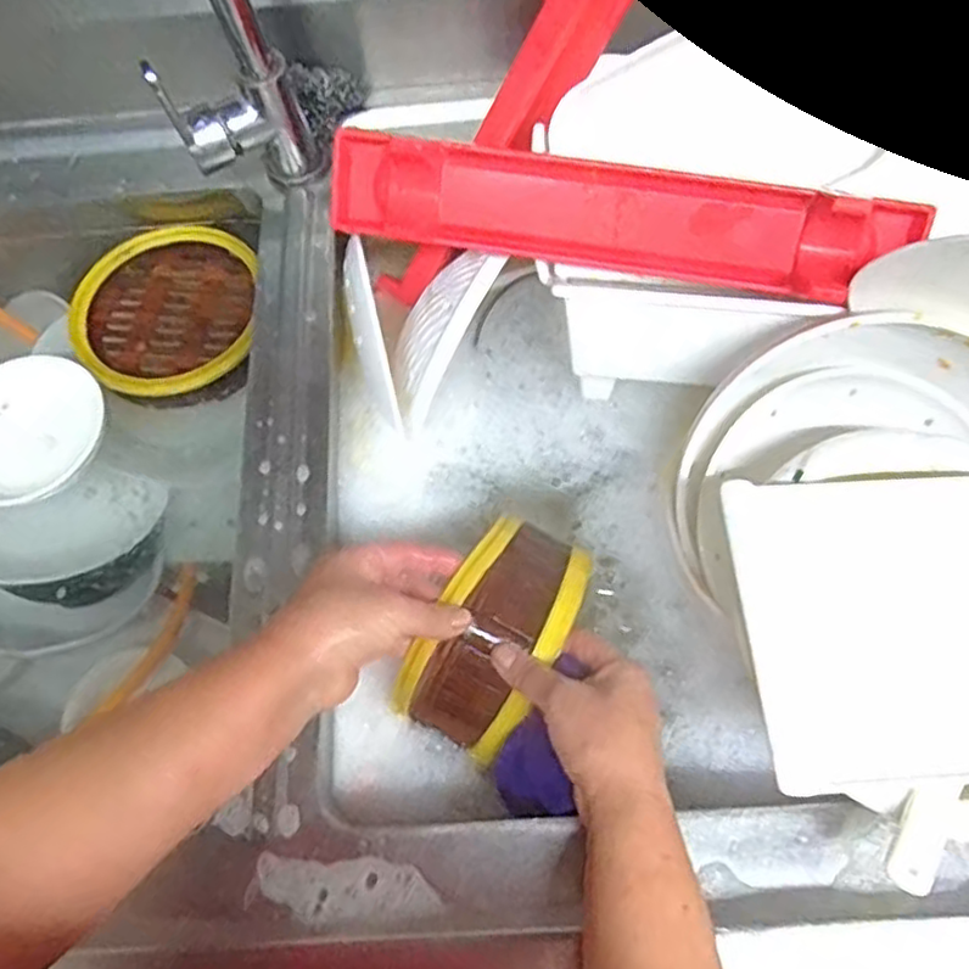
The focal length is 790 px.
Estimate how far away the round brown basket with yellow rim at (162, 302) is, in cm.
66.5
